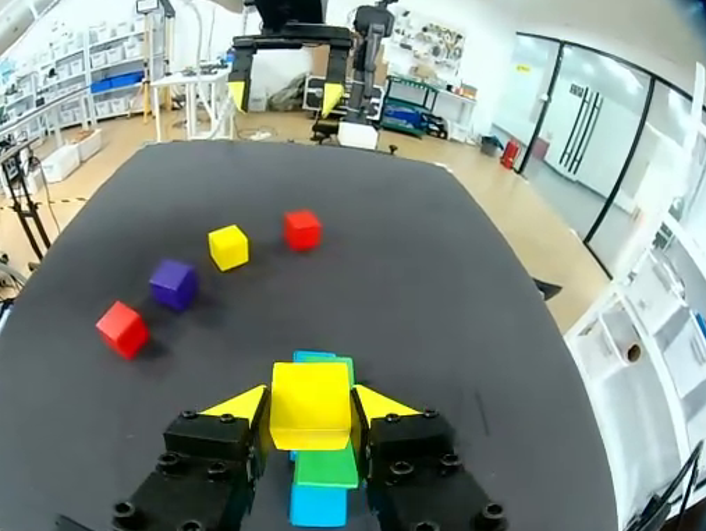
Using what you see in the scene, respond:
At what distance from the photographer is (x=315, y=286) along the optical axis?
285 mm

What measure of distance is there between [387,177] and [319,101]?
3.256m

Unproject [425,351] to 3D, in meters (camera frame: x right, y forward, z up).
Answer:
(0.067, 0.255, -0.077)

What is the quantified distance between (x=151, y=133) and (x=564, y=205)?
202.56 inches

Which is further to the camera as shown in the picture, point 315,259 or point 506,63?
point 506,63

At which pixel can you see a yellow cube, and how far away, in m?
[309, 413], 0.094 m

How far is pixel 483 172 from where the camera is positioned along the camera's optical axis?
10.938 ft

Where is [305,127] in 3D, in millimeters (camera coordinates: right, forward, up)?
(-512, 3126, 1609)

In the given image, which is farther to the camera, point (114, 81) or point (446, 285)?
point (114, 81)

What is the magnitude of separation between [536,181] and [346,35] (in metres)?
4.452

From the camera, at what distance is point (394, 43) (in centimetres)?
329.8

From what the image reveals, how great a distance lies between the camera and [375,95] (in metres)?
3.188

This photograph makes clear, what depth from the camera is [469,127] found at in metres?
4.215

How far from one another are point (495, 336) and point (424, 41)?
15.045ft

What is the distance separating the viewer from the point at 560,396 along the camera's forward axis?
0.790 ft

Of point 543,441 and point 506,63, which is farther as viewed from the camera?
point 506,63

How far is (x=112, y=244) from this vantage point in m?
0.261

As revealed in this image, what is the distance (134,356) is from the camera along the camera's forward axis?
18.2cm
